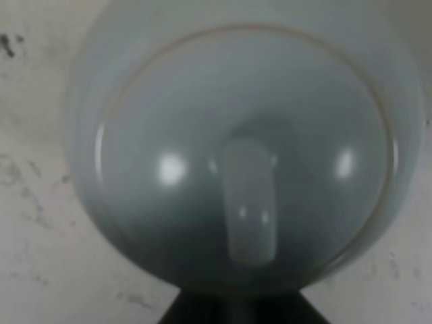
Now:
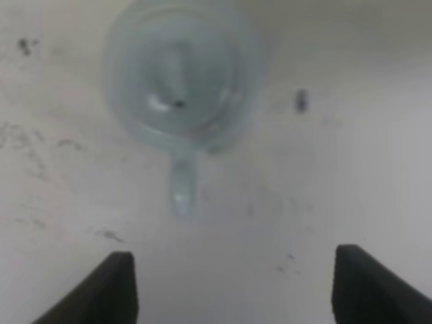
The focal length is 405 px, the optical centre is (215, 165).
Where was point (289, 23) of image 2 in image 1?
[406, 10]
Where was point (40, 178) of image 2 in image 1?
[41, 223]
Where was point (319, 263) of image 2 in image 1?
out of view
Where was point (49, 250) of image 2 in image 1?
[56, 311]
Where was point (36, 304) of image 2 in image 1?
out of view
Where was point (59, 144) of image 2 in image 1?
[65, 181]
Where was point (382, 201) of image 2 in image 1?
out of view
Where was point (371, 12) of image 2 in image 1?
out of view
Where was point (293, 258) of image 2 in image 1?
out of view
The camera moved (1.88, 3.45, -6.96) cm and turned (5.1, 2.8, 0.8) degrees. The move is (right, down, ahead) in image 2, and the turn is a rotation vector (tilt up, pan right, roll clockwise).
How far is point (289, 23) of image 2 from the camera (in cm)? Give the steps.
In image 1: (406, 10)
Lens distortion: small
With the camera's turn undone = (406, 10) rotated by (-5.1, -2.8, -0.8) degrees = (375, 50)
Parallax in x = 375 - 289 = 86 px
Pixels from centre = 375 - 215 = 160 px
Depth = (focal length * move right - pixels from centre * move ahead) / parallax = (405 * 1.88 - 160 * (-6.96)) / 86 = (761.4 - (-1113.6)) / 86 = 1875 / 86 = 21.8 cm
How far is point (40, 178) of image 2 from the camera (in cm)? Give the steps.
In image 1: (41, 223)
Lens distortion: small
With the camera's turn undone = (41, 223) rotated by (-5.1, -2.8, -0.8) degrees = (15, 265)
Parallax in y = 265 - 178 = 87 px
Pixels from centre = 265 - 165 = 100 px
Depth = (focal length * move down - pixels from centre * move ahead) / parallax = (405 * 3.45 - 100 * (-6.96)) / 87 = (1397.25 - (-696)) / 87 = 2093.25 / 87 = 24.1 cm
